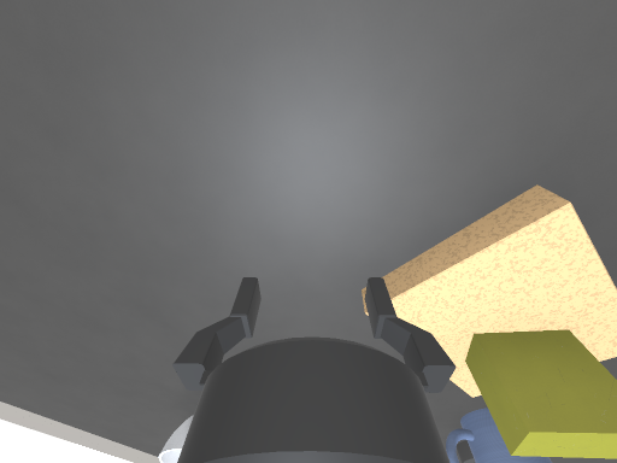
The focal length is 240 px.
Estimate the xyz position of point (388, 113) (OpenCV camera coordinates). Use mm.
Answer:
(41, -60, 123)

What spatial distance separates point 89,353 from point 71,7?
0.327 meters

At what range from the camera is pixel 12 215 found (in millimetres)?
175

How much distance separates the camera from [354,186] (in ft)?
0.476

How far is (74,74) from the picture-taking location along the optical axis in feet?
0.403

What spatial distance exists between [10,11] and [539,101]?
0.252m

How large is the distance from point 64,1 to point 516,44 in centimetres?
20.1

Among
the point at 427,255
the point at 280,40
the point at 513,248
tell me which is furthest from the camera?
the point at 427,255

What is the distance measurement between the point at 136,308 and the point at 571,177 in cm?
33.5

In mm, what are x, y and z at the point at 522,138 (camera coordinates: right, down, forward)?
(111, -48, 125)

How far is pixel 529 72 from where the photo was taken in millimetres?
110

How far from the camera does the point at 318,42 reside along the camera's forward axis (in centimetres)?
10.9

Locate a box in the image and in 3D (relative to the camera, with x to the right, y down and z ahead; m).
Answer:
(510,281), at (0.122, 0.030, 0.146)

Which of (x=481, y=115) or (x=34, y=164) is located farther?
(x=34, y=164)

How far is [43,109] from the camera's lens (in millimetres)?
133

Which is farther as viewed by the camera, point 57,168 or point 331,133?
point 57,168

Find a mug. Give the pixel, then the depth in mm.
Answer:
[485, 440], 265 mm

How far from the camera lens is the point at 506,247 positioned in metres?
0.133

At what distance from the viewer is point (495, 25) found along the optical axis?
10.2 centimetres

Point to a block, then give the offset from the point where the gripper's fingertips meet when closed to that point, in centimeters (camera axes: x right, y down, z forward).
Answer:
(546,393), offset (13.4, 5.9, -0.7)
